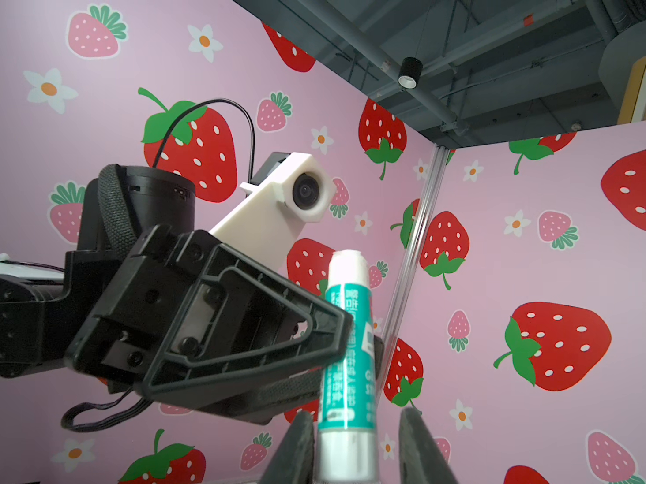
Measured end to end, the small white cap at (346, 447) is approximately 1.8 centimetres.
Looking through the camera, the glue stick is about 9.2 centimetres away.
